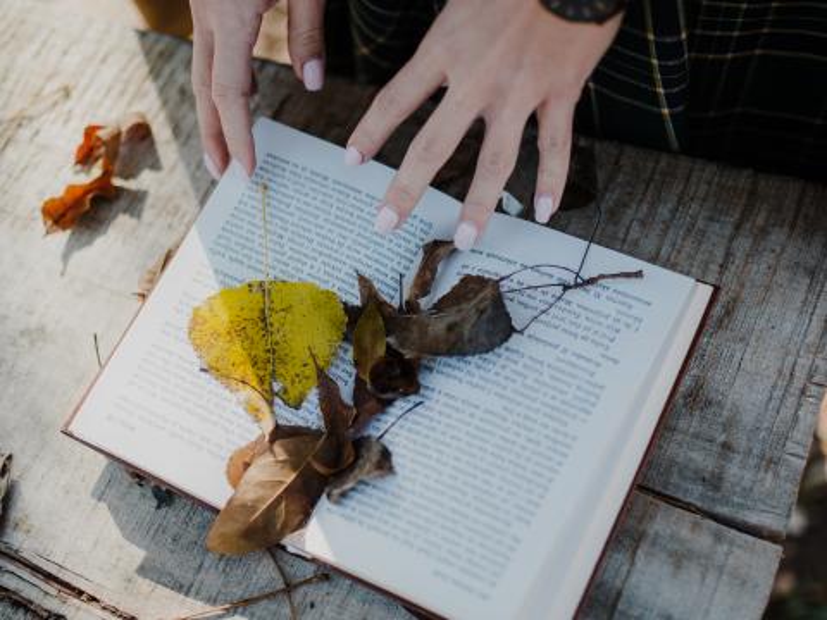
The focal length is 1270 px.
The distance of the small orange leaf seen at (76,202) from the book page seen at (219,257) is about 0.115 meters.
